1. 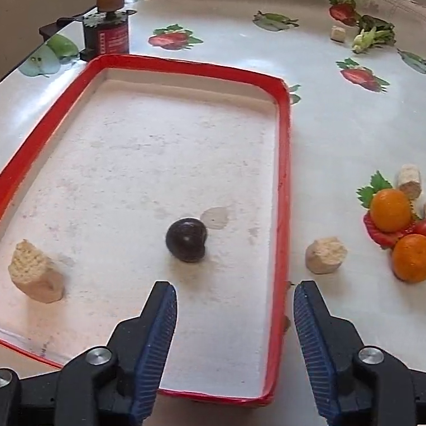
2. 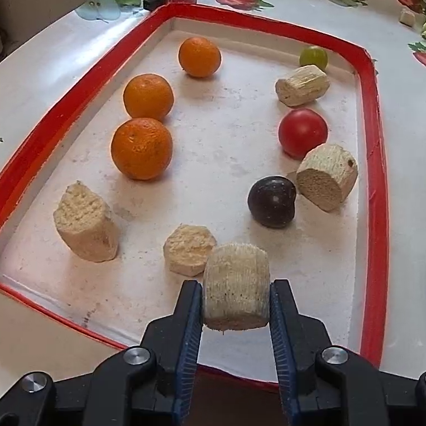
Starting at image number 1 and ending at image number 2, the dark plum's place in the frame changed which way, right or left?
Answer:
right
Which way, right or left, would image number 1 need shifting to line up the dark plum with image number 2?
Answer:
right
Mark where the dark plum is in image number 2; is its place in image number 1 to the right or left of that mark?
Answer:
left
